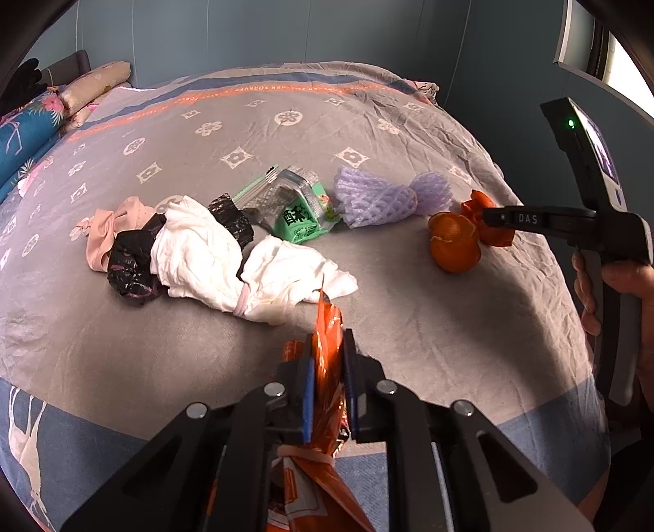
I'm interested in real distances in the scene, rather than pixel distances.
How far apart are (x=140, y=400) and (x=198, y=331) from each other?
67 millimetres

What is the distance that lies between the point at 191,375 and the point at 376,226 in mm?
192

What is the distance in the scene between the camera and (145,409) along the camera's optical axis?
114 millimetres

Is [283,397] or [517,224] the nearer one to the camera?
[283,397]

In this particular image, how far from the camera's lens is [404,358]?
0.153 meters

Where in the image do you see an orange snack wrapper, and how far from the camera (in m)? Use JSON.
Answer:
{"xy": [327, 327], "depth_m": 0.110}

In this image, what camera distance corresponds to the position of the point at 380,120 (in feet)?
1.158

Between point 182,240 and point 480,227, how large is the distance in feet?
0.875

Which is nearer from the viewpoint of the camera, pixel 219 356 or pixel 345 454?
pixel 345 454

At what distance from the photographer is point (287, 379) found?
84mm

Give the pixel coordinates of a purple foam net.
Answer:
[384, 196]

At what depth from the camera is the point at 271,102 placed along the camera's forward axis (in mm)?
376

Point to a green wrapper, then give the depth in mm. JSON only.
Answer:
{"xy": [302, 221], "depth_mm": 197}

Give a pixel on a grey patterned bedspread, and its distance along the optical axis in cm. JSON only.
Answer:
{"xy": [285, 138], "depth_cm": 30.2}

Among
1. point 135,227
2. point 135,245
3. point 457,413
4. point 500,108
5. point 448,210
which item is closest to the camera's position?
point 457,413

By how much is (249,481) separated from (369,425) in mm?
38

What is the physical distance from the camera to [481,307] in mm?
181

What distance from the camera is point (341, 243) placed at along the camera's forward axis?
0.682ft

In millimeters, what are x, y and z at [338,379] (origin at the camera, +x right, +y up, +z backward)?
(5, -43, -101)

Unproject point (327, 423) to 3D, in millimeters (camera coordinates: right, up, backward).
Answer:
(0, -59, -90)

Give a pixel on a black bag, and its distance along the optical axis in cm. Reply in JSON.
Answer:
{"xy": [131, 262], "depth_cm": 13.8}

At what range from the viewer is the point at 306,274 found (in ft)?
0.554
